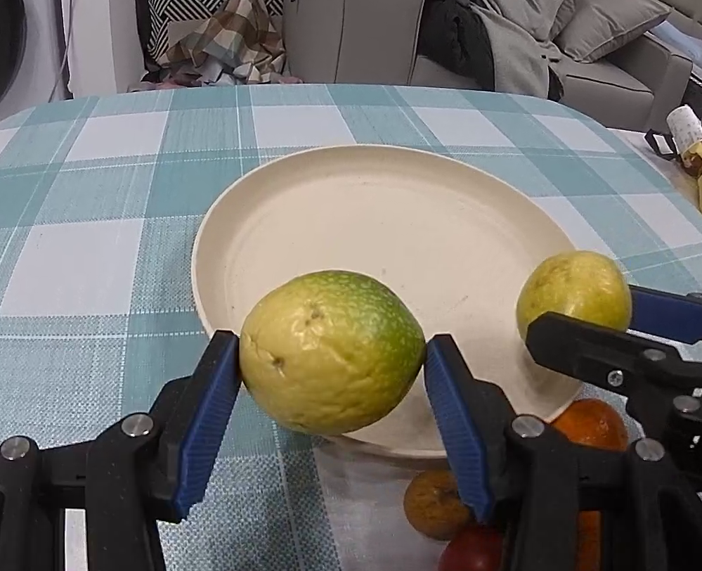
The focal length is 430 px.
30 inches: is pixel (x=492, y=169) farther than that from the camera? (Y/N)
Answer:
N
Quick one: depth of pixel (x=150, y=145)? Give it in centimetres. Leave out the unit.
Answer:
28.7
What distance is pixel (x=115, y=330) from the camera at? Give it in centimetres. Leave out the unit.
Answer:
17.7
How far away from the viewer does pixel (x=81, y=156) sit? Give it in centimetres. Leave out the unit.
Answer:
26.8
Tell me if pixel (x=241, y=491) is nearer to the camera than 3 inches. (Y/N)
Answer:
N
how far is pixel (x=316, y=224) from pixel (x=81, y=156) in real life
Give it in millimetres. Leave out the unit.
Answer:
194
